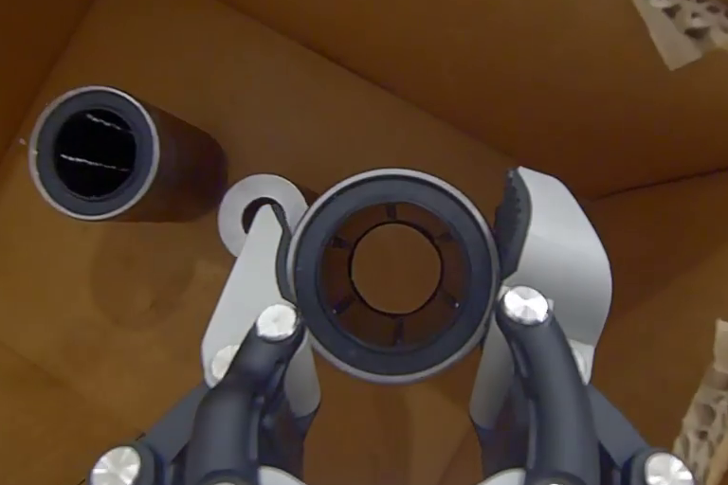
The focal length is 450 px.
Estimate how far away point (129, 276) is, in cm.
23.1
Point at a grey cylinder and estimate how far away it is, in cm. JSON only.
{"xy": [108, 154], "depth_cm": 19.0}
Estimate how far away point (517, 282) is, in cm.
8.5
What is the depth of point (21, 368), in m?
0.220
